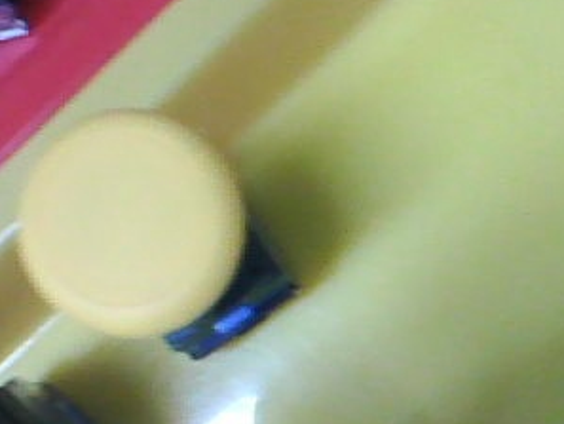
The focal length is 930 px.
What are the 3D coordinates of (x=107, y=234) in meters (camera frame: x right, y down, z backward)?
(-0.029, 0.004, -0.153)

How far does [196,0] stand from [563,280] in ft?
0.338

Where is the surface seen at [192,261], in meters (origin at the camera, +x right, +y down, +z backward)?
(-0.015, 0.008, -0.151)

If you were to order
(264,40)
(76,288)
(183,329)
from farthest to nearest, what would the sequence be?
(264,40), (183,329), (76,288)

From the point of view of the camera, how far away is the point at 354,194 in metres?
0.224

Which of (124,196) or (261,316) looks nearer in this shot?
(124,196)

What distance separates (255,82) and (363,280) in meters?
0.053

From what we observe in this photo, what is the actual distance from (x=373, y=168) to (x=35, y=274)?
0.313 ft

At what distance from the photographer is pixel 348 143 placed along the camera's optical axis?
0.226 m

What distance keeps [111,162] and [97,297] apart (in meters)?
0.022

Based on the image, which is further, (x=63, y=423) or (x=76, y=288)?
(x=63, y=423)

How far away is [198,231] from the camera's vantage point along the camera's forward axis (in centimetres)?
15.2

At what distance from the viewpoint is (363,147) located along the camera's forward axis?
22.5cm

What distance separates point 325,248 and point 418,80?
1.79 inches

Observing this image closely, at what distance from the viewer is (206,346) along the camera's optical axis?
20.2 centimetres

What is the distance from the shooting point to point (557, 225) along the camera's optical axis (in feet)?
0.705

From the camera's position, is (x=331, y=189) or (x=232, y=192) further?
(x=331, y=189)

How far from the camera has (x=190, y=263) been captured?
0.496 ft

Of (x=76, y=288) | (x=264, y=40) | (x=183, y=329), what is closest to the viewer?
(x=76, y=288)

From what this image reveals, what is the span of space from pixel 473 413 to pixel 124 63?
0.111 m

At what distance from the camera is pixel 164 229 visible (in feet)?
0.499

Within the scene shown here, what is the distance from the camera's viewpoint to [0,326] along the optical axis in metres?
0.226

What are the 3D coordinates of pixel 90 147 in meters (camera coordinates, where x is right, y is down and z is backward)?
(-0.032, -0.011, -0.156)
